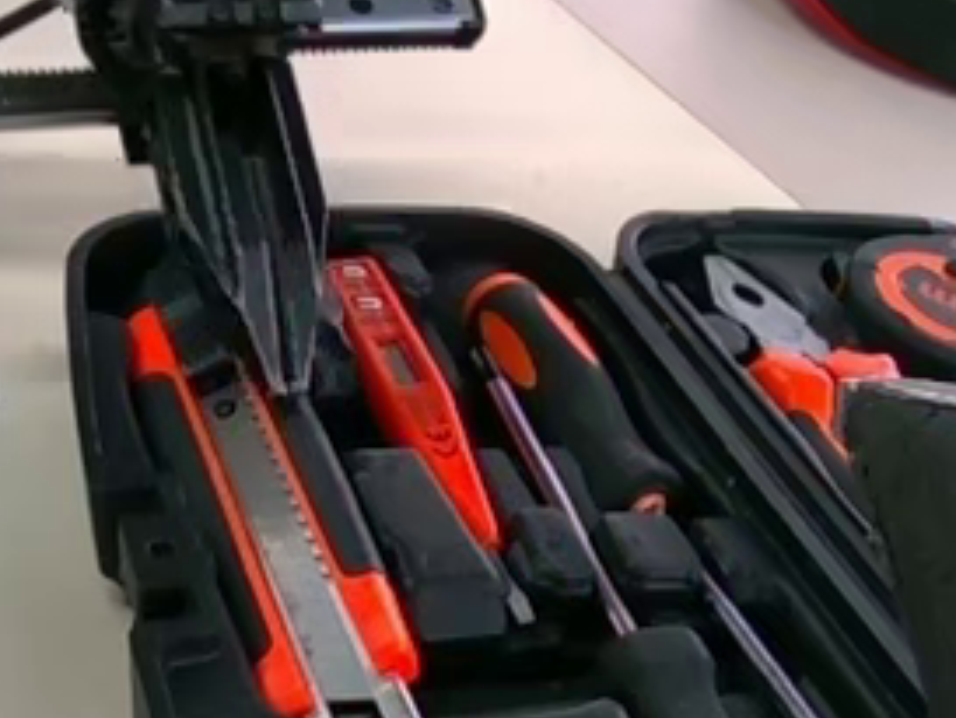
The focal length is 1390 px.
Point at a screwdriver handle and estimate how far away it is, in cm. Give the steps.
Pixel: (520, 327)
Edge pixels: (533, 419), (603, 371)
Apparent size = √((603 − 533)² + (419 − 371)²) = 85 px
Actual size ≈ 1.9 cm
Distance = focal length × actual size / apparent size = 1390 × 1.9 / 85 = 31.1 cm
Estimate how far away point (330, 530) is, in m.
0.256
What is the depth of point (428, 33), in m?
0.294
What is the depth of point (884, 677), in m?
0.246
